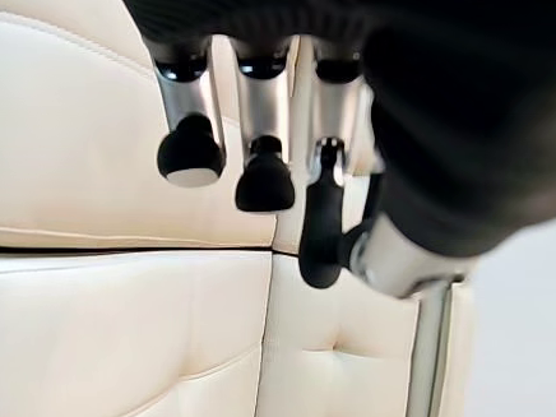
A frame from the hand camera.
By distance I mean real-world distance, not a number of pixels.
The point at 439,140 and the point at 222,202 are 580 mm apart.
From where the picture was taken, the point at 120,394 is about 493 mm away.
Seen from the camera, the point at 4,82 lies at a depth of 364 mm.
